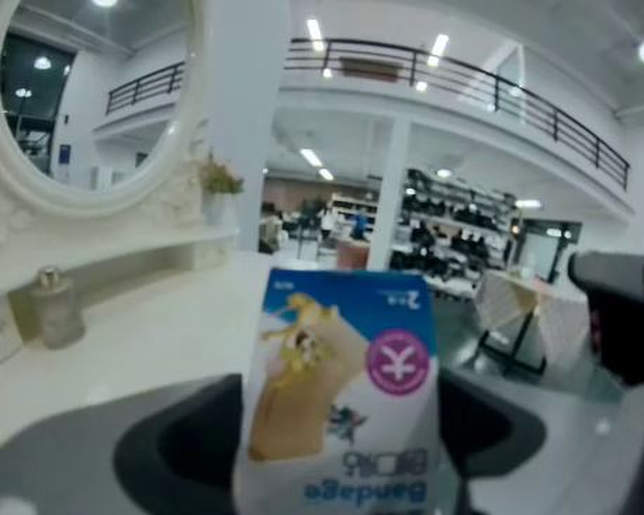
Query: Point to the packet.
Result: column 340, row 404
